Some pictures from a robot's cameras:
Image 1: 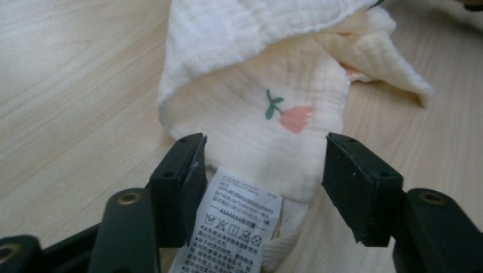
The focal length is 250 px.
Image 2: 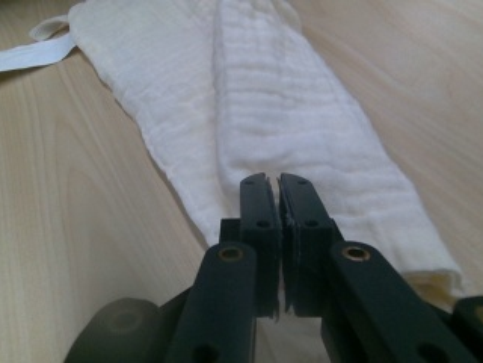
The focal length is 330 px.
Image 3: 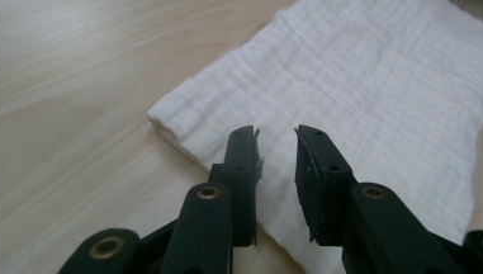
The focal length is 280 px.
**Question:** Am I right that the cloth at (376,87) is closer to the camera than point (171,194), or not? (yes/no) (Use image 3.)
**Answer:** no

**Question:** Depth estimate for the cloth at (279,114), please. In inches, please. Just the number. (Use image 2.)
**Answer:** 6.3

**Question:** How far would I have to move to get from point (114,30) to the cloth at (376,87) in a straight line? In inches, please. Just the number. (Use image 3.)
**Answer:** 6.3

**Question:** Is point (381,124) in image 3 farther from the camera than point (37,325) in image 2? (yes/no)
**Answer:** yes

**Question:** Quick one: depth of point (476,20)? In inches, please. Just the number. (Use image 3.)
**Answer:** 9.3

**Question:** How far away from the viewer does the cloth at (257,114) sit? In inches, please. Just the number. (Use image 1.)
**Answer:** 4.6

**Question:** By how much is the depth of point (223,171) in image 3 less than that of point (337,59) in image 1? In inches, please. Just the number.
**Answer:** 3.6

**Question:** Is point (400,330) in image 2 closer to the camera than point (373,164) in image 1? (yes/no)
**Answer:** yes

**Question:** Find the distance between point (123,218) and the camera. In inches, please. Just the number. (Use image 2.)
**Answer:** 5.9

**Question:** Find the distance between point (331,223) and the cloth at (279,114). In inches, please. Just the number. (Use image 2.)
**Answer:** 3.7

